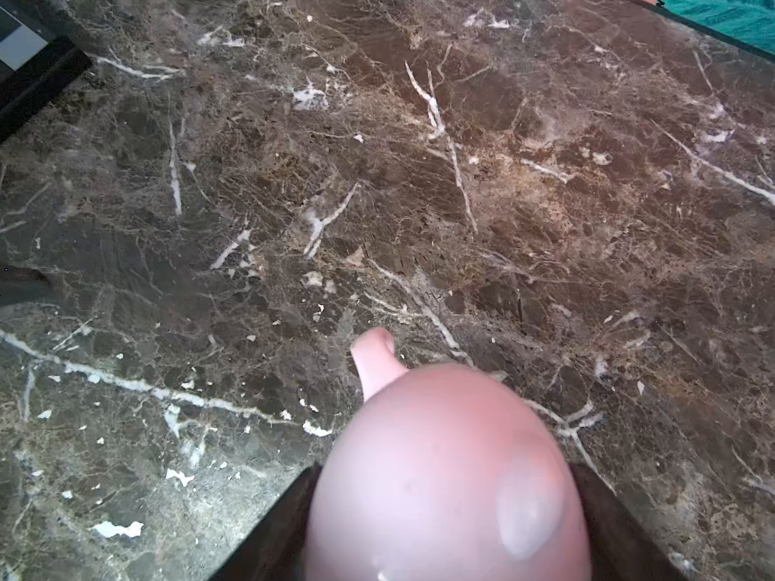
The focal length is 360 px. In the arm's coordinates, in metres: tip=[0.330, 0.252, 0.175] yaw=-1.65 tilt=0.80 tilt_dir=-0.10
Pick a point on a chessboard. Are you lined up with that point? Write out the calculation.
Chessboard: at (23, 56)
Where the gripper would land if lowered straight down: (441, 484)
Offset right in the image ≈ -0.338 m
Offset up in the image ≈ 0.270 m
Image right, in the arm's axes = (cos(yaw), sin(yaw)) = (cos(-1.65), sin(-1.65)) = (-0.079, -0.997)
Image up, in the arm's axes = (-sin(yaw), cos(yaw)) = (0.997, -0.079)
Move = offset right * image right + offset up * image up = -0.338 * (-0.079, -0.997) + 0.270 * (0.997, -0.079) = (0.296, 0.316) m
New position = tip + move = (0.330, 0.252) + (0.296, 0.316) = (0.626, 0.568) m
Distance to move = sqrt(0.296^2 + 0.316^2) = 0.433 m
Lined up (within 0.02 m)? 0.433 >= 0.02, so no
